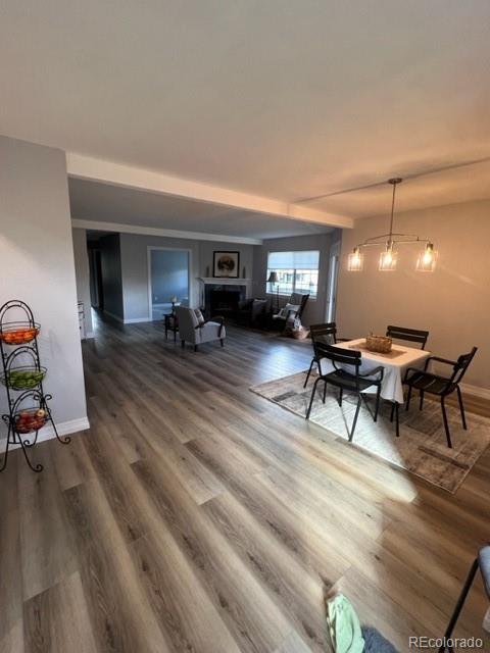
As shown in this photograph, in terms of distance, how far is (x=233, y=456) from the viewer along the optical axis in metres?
2.35

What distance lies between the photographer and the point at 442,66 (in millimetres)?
1282

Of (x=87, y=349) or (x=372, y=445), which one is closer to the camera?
(x=372, y=445)

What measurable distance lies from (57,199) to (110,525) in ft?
7.74

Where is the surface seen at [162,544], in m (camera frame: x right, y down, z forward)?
(-0.45, 1.20, 1.58)

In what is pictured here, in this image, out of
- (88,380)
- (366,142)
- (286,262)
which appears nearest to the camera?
(366,142)

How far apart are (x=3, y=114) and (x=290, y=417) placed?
323 cm

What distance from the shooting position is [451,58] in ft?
4.05

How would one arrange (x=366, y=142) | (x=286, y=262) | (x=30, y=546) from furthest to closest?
(x=286, y=262) > (x=366, y=142) > (x=30, y=546)

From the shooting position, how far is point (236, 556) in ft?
5.00

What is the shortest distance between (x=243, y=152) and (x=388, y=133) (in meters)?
1.03

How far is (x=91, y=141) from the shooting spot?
2.14 metres

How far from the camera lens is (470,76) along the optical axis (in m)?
1.33

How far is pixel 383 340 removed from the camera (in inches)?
122

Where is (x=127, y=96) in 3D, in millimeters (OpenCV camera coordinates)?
(-648, -1265, 1577)

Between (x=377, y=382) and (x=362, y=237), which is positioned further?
(x=362, y=237)

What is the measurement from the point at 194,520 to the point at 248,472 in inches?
21.5

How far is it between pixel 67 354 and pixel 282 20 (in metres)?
2.62

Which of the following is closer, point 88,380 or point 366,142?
point 366,142

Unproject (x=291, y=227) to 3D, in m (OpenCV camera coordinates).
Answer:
(0.97, -2.09, 6.02)

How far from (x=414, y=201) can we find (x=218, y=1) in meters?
3.52

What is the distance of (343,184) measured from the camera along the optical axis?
117 inches

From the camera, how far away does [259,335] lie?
6926mm
